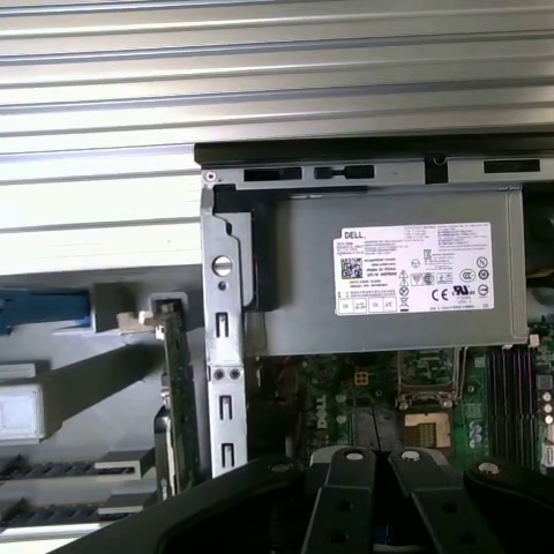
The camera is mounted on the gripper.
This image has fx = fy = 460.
Question: Should a planner that only sees the right half of the picture be able to grasp the power supply?
Answer: Yes

Question: Would turning the camera left swing it away from or toward the green motherboard at (x=364, y=405)?
Answer: Away from

Question: If the power supply swapped spots with whatever lies at the centre of the frame, would the power supply head left or right?
Answer: Left

